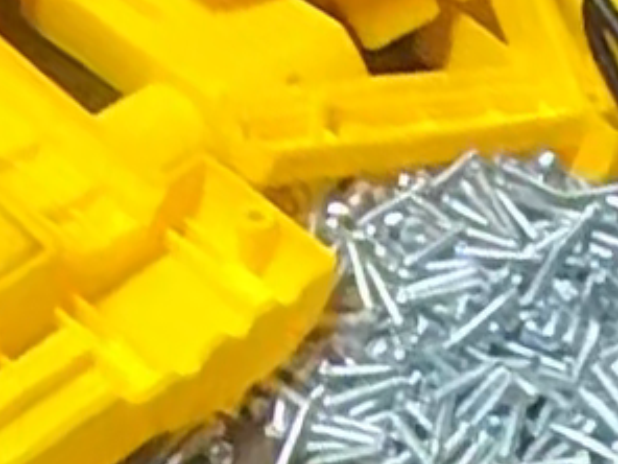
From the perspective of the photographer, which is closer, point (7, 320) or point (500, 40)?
point (7, 320)

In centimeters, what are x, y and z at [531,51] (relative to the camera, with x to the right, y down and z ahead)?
(6.4, -5.2, 39.7)

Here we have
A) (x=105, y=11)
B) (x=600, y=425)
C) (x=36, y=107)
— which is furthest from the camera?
(x=105, y=11)

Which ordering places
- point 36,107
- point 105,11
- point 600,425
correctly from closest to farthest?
1. point 600,425
2. point 36,107
3. point 105,11

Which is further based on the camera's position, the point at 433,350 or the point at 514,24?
the point at 514,24

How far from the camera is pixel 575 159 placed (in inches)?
14.85

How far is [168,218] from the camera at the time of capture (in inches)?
13.56

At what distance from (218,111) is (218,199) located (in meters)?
0.03

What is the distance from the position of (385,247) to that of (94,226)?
0.233ft

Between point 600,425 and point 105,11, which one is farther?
point 105,11

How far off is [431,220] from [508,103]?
59mm

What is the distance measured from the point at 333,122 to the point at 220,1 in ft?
0.19

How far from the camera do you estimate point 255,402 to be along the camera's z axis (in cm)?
34.0

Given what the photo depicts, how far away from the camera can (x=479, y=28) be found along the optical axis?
42.1 centimetres

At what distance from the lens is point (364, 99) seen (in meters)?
0.38

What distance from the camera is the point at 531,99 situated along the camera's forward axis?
393mm

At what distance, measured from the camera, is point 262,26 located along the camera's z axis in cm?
38.8

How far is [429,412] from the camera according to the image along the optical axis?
32.4 centimetres

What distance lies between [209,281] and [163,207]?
2.1 centimetres

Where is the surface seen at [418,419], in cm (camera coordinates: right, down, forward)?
(2.6, 4.4, 32.4)

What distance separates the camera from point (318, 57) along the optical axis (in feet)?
1.24

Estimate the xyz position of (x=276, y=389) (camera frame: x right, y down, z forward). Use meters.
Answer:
(-0.008, 0.038, 0.337)

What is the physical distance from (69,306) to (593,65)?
156mm
